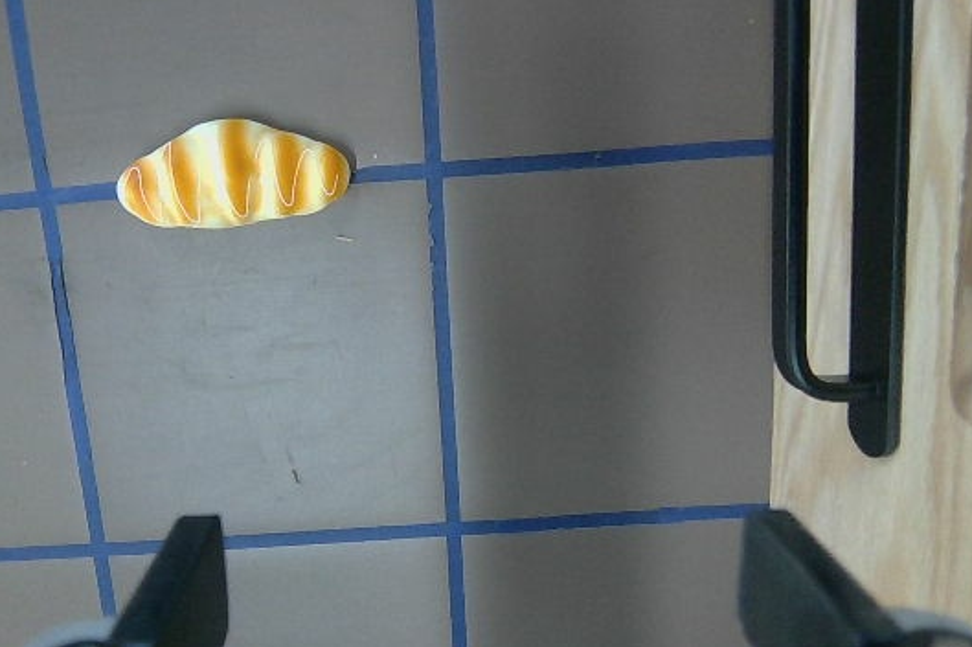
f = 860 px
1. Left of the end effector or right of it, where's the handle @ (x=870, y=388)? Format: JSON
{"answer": "right"}
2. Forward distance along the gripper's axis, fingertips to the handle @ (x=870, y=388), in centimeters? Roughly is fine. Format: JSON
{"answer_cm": 16}
